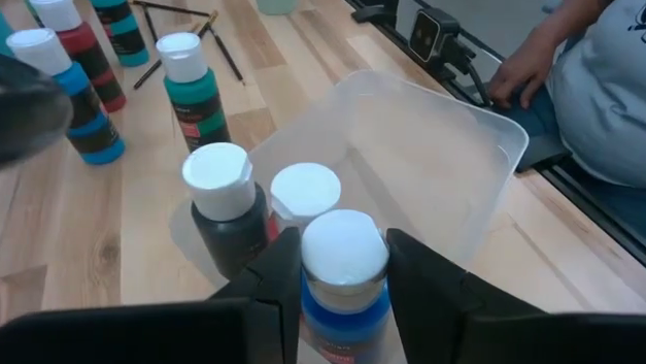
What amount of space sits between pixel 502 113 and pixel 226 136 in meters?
0.618

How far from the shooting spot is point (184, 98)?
0.220m

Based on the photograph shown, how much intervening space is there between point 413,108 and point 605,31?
467mm

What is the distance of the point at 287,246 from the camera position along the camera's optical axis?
8.9cm

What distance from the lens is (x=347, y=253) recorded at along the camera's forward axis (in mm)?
95

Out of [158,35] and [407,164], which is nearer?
[407,164]

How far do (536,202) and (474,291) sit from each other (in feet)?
0.753

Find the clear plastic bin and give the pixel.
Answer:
(447,172)

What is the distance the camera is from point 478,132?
30.5cm

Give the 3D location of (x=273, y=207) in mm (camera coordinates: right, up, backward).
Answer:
(-18, -9, -119)

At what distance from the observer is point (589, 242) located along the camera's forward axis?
227 mm

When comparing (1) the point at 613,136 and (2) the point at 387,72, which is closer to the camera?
(2) the point at 387,72

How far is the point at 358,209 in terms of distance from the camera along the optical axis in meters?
0.244

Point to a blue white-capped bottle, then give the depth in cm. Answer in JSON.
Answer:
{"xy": [344, 273], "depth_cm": 9.0}

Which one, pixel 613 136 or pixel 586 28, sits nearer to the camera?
pixel 613 136

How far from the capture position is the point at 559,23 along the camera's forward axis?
0.623m

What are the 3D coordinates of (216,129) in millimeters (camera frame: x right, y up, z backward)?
(-78, 38, -246)

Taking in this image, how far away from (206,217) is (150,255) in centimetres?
10.9

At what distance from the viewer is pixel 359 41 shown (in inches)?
16.58
